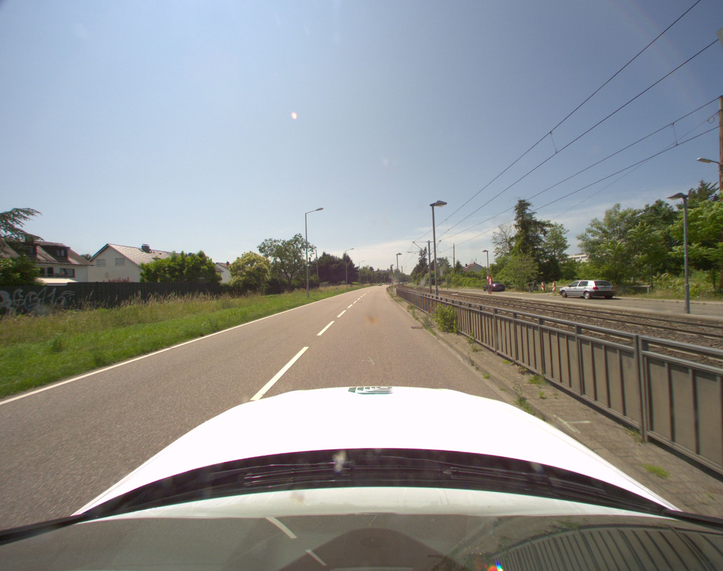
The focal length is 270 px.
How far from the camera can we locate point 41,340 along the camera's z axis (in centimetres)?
713

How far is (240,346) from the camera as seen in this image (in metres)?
6.70

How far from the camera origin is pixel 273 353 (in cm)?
593

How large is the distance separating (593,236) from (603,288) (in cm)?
551

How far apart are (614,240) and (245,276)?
3396 cm

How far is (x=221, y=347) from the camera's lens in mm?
6669

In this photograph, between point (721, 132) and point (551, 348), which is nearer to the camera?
point (721, 132)

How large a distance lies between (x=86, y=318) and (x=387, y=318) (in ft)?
35.7

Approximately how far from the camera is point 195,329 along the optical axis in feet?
28.2

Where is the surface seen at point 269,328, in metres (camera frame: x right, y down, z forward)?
(-3.37, 1.52, 9.37)

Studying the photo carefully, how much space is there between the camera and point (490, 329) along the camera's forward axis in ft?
18.1

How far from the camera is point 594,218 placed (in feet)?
77.0

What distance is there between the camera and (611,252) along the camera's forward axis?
71.3 ft

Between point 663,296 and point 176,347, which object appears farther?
point 663,296

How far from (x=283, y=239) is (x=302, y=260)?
4.50 meters

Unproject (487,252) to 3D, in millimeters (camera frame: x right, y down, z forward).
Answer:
(12719, -3279, 28389)

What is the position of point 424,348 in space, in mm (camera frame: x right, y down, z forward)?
(1341, 1478, 6234)

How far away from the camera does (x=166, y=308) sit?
1429 centimetres

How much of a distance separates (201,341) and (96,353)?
2063 millimetres

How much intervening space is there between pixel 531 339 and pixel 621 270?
2402 cm

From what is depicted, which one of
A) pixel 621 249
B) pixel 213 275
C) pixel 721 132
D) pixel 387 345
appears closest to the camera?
pixel 721 132

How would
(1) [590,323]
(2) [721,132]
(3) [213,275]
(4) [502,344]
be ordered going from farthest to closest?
(3) [213,275] > (4) [502,344] > (1) [590,323] > (2) [721,132]

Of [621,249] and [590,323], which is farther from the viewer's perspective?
[621,249]
